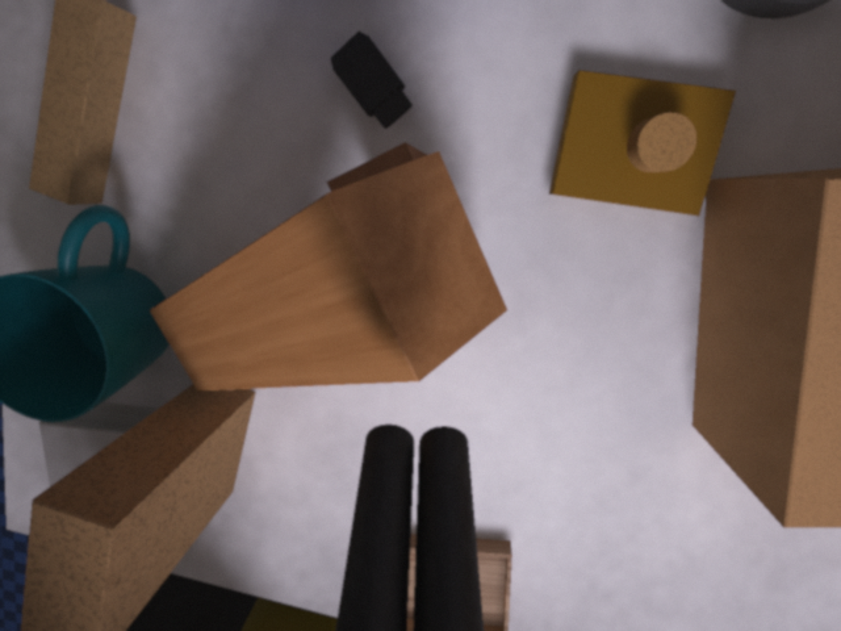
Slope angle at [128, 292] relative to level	84°
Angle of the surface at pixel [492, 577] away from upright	90°
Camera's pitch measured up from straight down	16°
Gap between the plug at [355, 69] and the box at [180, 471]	0.205 meters
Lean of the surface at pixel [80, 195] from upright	0°
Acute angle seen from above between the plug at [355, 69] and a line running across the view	52°
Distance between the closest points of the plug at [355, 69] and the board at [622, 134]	0.090 meters
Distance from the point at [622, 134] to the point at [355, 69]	0.156 meters
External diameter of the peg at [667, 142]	0.029 meters
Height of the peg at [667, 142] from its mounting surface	0.020 meters
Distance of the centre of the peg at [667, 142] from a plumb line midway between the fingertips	0.140 meters
